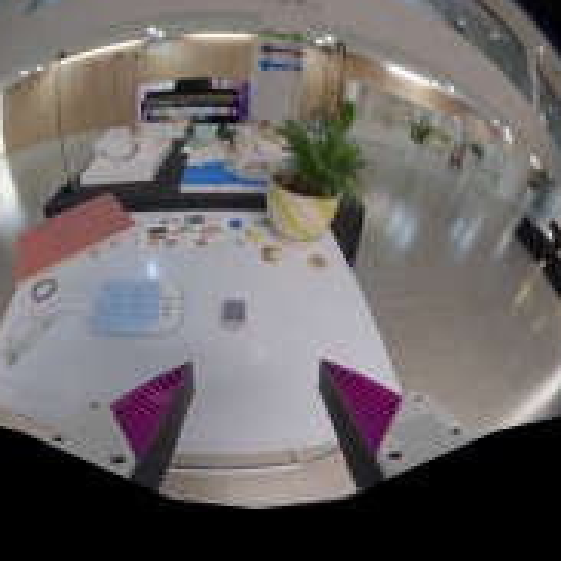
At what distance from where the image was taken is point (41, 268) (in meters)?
0.453

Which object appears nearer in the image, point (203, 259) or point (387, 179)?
point (203, 259)

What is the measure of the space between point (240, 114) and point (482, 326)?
3.903m

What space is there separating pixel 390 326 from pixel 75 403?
5.510 feet

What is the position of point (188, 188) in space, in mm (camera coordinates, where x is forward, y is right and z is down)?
(832, -308, -310)

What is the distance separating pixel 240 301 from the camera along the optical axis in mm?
489

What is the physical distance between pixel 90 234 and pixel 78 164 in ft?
11.883

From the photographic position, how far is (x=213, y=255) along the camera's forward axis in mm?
596

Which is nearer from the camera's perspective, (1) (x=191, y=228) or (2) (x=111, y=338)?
(2) (x=111, y=338)

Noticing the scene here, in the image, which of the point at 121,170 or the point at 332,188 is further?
the point at 121,170

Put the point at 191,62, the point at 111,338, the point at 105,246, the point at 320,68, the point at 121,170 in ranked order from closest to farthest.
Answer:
1. the point at 111,338
2. the point at 105,246
3. the point at 121,170
4. the point at 191,62
5. the point at 320,68

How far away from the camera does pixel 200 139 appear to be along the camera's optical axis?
1.192 meters

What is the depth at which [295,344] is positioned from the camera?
46.3cm

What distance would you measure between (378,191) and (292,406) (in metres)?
3.378

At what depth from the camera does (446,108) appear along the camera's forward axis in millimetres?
4491

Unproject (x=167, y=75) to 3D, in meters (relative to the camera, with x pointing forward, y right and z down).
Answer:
(3.716, -2.136, -4.011)

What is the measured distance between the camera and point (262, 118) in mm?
3072

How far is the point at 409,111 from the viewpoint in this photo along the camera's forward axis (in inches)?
181.77

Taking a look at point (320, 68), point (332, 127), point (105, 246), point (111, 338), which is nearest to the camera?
point (111, 338)

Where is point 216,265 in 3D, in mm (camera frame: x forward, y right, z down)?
(576, -141, -33)

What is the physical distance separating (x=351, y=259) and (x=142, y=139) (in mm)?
1046

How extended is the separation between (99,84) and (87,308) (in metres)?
5.940

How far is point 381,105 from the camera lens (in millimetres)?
4547
